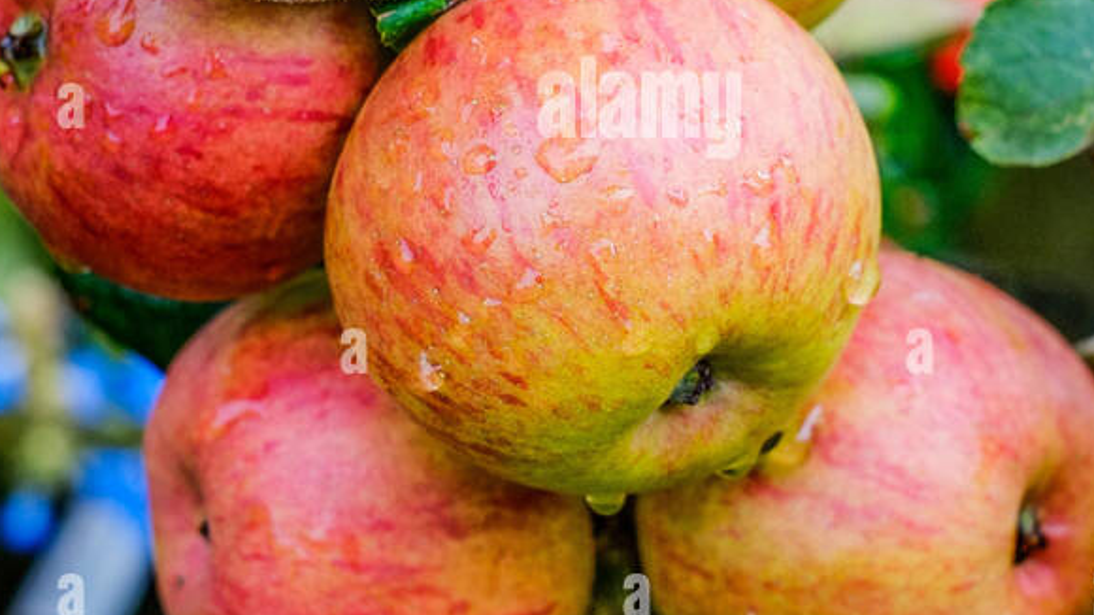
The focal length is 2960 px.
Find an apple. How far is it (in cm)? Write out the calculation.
Location: (604, 225)
Edge pixels: (364, 342), (857, 110)
Span in pixels = sqrt((857 - 364)^2 + (342 - 110)^2) = 545 px
Physical span ≈ 6.8 cm
Depth = focal length * physical span / span in pixels = 2960 * 6.8 / 545 = 36.9 cm
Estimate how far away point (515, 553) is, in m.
0.411
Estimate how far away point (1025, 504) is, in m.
0.432
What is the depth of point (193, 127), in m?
0.389
